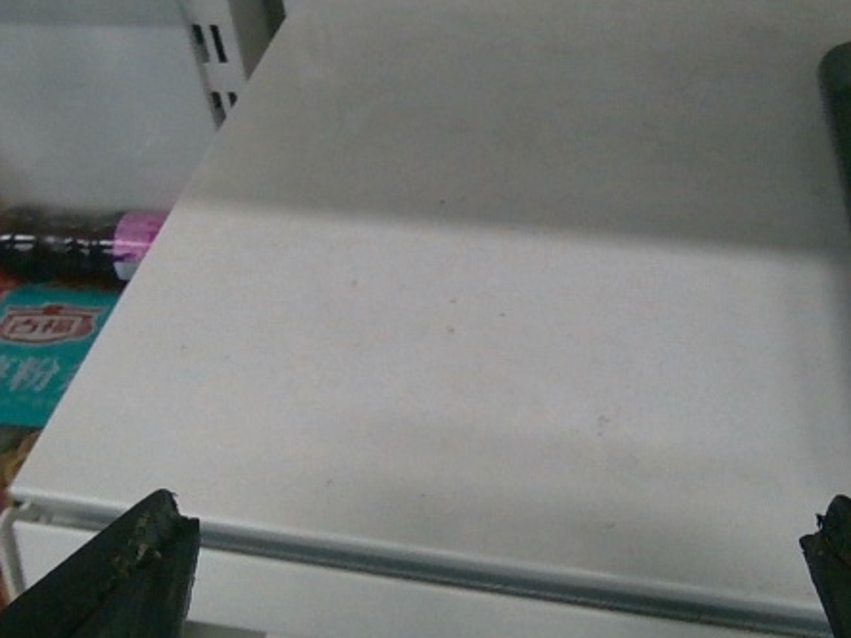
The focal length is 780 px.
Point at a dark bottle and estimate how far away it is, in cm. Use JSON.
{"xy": [68, 234], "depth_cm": 60.0}
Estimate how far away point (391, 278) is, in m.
0.29
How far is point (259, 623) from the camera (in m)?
0.23
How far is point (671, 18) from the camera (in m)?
0.40
